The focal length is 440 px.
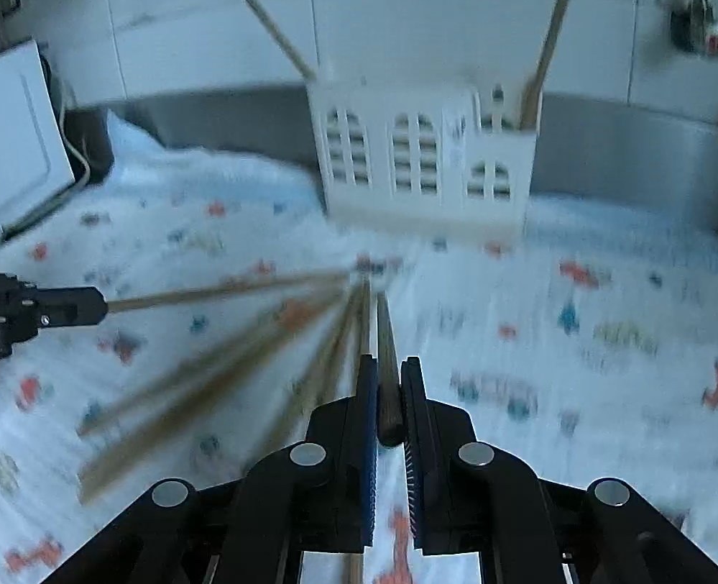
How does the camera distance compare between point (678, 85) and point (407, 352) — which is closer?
point (407, 352)

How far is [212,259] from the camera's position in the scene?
0.394 m

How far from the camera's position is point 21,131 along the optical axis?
1.546 feet

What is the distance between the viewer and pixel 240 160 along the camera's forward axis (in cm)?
49.4

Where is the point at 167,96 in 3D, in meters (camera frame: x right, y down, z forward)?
(-0.263, -0.257, 0.514)

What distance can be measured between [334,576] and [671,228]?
0.430 m

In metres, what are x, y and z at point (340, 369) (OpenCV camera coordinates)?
(-0.012, 0.050, 0.283)

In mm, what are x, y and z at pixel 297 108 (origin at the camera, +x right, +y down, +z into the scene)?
(-71, -203, 461)

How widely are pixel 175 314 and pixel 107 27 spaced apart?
0.474 m

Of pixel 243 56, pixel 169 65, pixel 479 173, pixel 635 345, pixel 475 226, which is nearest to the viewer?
pixel 635 345

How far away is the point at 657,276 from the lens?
31.9 cm

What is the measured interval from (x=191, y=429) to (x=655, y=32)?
505 mm

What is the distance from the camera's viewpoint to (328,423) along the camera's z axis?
8.6 centimetres

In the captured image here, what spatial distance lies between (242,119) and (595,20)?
408 millimetres

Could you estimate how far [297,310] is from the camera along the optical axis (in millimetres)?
332

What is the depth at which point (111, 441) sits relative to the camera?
0.248 meters

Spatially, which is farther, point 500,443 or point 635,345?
point 635,345

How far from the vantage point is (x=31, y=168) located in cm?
50.8

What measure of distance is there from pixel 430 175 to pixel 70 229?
449 mm

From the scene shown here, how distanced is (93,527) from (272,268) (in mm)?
254

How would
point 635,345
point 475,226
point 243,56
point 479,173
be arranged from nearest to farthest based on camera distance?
1. point 635,345
2. point 479,173
3. point 475,226
4. point 243,56

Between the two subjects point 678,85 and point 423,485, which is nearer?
point 423,485

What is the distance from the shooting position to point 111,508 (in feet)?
0.691
